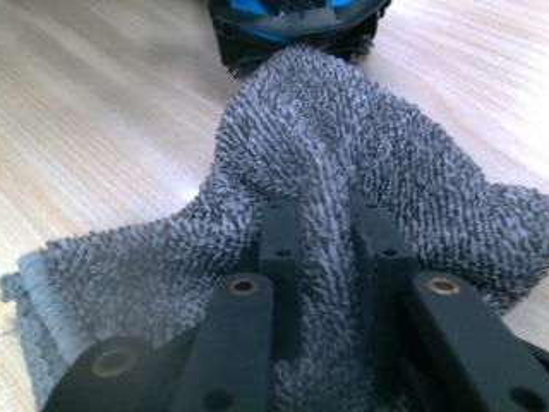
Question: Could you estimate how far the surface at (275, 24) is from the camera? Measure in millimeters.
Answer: Estimated at 125 mm.

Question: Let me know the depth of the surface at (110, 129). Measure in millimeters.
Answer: 146 mm.

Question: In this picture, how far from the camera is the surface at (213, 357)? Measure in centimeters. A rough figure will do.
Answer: 5 cm from the camera.

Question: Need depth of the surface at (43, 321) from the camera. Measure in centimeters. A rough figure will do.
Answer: The surface at (43, 321) sits about 9 cm away.

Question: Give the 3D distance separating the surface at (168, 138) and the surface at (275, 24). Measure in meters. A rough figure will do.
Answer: Straight line: 0.06 m.

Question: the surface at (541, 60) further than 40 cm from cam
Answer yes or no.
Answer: no

